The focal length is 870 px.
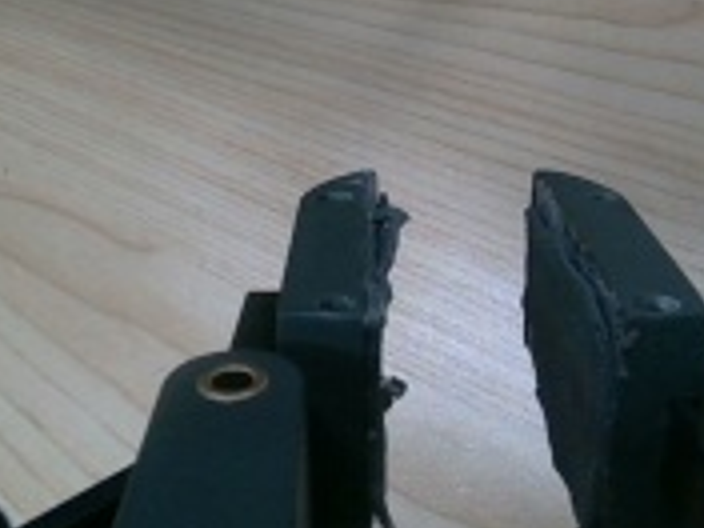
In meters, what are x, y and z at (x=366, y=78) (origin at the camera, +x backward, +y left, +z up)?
(-0.196, -0.003, 0.042)

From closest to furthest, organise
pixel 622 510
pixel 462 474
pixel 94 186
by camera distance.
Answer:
pixel 622 510
pixel 462 474
pixel 94 186

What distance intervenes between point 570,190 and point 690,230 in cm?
7.2

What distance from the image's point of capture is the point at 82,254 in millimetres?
202

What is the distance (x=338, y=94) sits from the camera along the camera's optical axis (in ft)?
0.645

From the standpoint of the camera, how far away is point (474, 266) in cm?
16.8

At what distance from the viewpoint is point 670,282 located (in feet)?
0.252

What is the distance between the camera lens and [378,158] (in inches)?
7.31

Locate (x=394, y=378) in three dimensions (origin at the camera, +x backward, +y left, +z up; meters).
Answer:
(-0.163, -0.008, -0.021)

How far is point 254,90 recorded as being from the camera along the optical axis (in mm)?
206

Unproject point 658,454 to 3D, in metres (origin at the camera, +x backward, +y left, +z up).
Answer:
(-0.078, -0.027, -0.017)

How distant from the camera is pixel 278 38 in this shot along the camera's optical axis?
0.689 feet

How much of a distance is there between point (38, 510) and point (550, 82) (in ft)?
0.442

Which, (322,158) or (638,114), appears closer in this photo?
(638,114)

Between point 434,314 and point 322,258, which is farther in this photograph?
point 434,314

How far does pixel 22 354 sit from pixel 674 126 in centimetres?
14.6

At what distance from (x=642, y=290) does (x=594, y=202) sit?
0.019 meters

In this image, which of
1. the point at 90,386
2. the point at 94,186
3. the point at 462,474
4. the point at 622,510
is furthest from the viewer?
the point at 94,186

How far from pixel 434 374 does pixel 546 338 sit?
2.67 inches

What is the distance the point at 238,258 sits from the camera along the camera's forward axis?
0.187m

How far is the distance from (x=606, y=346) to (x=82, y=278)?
149 millimetres

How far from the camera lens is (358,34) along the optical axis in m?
0.202

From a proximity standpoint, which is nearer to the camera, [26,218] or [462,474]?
[462,474]
